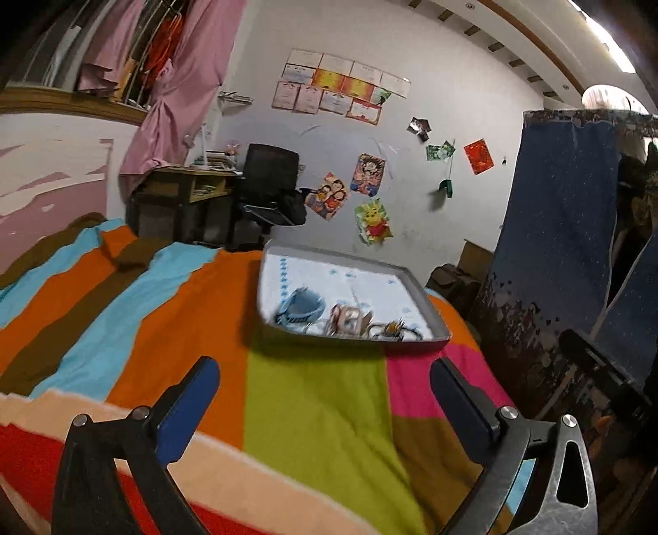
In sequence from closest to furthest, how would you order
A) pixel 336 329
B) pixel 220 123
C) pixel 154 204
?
pixel 336 329 < pixel 154 204 < pixel 220 123

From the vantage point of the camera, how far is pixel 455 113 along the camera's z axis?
1.849 m

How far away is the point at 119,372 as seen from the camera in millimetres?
259

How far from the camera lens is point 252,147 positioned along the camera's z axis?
1.743m

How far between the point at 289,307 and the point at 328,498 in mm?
280

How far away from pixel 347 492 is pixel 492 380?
41.1 cm

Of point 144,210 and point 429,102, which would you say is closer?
point 144,210

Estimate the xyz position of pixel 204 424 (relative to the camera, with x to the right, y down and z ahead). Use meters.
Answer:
(-0.142, 0.162, 0.241)

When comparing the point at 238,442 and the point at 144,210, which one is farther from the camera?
the point at 144,210

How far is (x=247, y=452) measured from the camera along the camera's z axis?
23.5 centimetres

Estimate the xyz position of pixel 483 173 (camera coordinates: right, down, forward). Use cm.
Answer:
(167.4, -120.7, 210.3)

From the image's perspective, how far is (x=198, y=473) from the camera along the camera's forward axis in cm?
18.6

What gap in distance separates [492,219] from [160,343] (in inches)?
119.39

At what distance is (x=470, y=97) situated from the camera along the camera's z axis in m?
1.762

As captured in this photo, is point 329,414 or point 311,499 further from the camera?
point 329,414

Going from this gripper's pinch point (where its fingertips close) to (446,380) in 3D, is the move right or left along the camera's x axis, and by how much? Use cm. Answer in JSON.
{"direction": "right", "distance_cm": 5.1}

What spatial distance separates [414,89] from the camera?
68.94 inches

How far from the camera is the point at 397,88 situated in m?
1.750

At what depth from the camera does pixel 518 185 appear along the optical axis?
3.220 feet

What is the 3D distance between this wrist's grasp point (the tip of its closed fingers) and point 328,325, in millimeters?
278

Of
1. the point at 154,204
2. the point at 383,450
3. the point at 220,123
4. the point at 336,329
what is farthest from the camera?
the point at 220,123

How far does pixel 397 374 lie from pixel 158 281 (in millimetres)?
493

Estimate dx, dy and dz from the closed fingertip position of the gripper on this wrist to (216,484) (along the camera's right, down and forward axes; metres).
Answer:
(-0.113, 0.170, 0.053)

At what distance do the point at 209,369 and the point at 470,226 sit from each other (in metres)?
2.827

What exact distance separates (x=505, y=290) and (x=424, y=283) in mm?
1533

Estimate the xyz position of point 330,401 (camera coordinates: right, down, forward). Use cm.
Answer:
(0.7, 16.5, 34.1)

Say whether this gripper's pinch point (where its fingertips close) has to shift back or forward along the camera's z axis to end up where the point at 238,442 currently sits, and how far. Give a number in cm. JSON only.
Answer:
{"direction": "forward", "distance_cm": 11.2}
